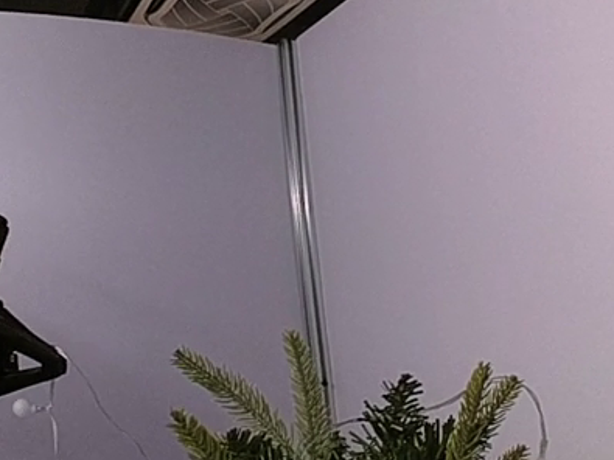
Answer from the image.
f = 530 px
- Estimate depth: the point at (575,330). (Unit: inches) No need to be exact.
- approx. 22 in
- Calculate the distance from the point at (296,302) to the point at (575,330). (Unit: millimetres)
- approx. 526 mm
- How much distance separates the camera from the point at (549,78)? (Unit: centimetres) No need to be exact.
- approx. 57 cm
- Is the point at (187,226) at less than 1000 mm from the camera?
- yes
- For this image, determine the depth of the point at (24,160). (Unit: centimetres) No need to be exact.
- approx. 73 cm
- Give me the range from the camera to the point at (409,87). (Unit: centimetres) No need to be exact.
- approx. 76 cm
